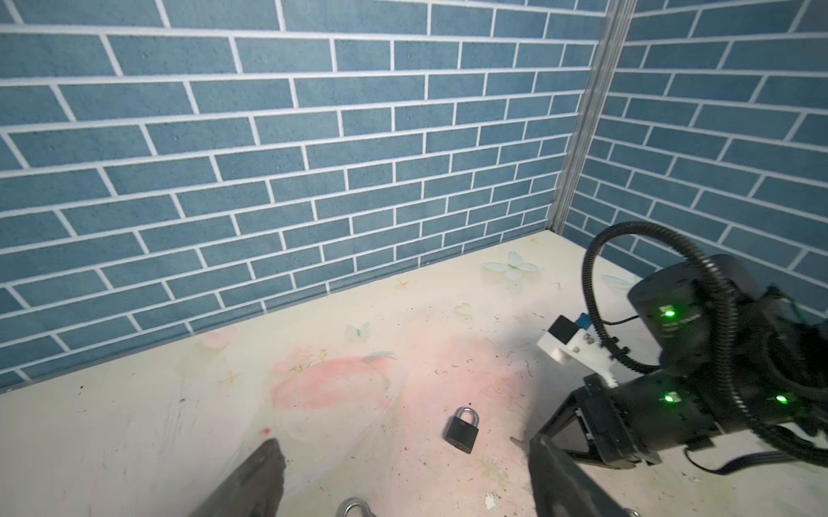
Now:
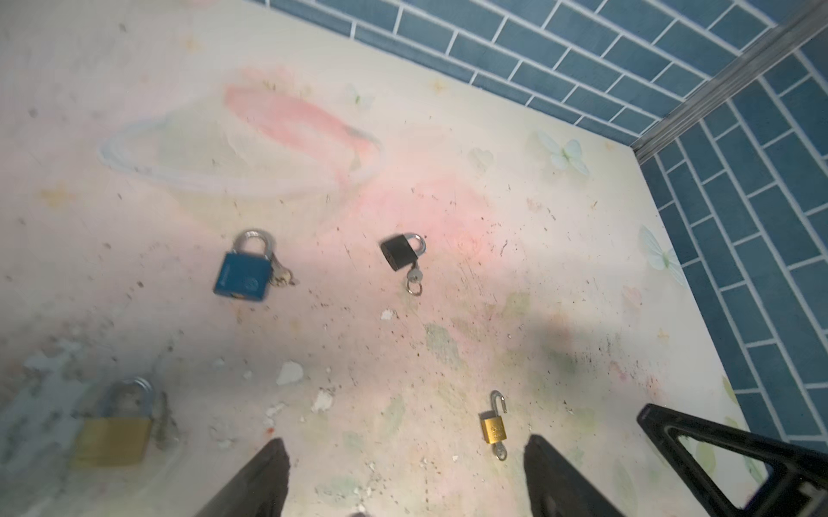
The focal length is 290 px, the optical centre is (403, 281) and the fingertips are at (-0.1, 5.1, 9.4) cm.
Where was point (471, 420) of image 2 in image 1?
out of view
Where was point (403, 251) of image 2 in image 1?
[465, 431]
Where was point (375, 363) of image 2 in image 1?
out of view
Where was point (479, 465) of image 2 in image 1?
out of view
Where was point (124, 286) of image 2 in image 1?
out of view
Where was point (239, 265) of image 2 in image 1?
out of view
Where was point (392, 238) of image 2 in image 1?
[449, 426]
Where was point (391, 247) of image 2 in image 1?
[454, 435]
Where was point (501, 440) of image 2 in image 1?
out of view
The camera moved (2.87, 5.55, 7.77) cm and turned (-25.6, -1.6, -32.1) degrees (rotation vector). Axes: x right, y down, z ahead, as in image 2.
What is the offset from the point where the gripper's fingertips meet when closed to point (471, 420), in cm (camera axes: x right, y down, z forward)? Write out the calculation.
Match in image 1: out of view, so can't triangulate
Estimated depth ~ 28.0 cm
Right of the camera ~ 6.6 cm
Down from the camera ~ 12.5 cm
From the fingertips = (right, down, depth) - fingertips = (6.6, 12.5, 28.0) - (-0.1, 5.1, 9.4) = (6.7, 7.4, 18.6) cm
Is that point where the fingertips would close? no
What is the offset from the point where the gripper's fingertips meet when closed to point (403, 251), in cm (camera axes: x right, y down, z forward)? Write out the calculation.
Match in image 1: (465, 431)
Lens distortion: small, but non-square pixels can throw off triangulation
Estimated depth ~ 31.3 cm
Right of the camera = (x - centre x) * depth / focal length = (403 - 403) * 31.3 / 290 = 0.0 cm
Down from the camera = (y - centre y) * depth / focal length = (251 - 281) * 31.3 / 290 = -3.2 cm
From the fingertips = (right, down, depth) - fingertips = (0.0, -3.2, 31.3) - (-0.1, 5.1, 9.4) = (0.1, -8.3, 21.9) cm
Is that point where the fingertips would close? no
